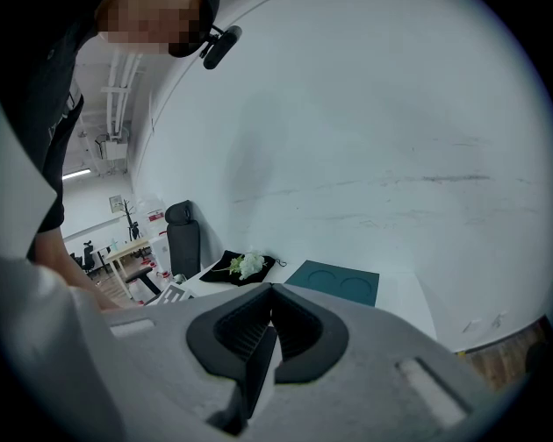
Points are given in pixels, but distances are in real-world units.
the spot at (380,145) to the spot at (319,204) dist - 26 cm
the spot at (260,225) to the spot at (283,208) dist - 15 cm
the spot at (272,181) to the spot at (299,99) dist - 31 cm
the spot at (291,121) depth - 39 cm
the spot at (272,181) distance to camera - 50 cm
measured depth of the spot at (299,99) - 35 cm
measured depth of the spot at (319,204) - 44 cm
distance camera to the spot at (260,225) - 60 cm
